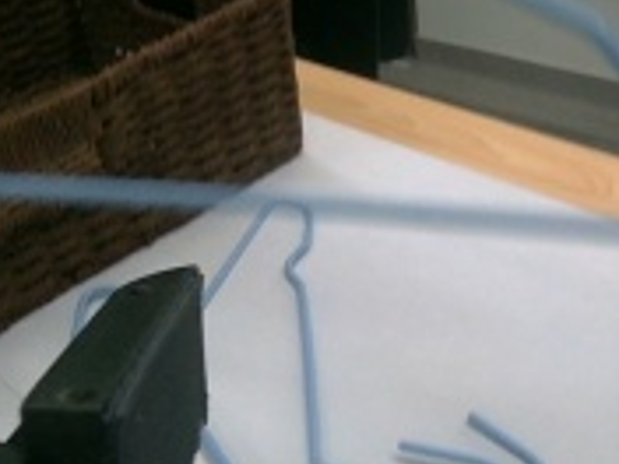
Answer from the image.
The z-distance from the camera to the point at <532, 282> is 41cm.
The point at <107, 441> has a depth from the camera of 7cm.
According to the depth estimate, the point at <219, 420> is 35cm from the camera.
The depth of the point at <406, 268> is 43cm.
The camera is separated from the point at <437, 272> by 42cm.
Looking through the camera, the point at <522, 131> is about 58cm away.
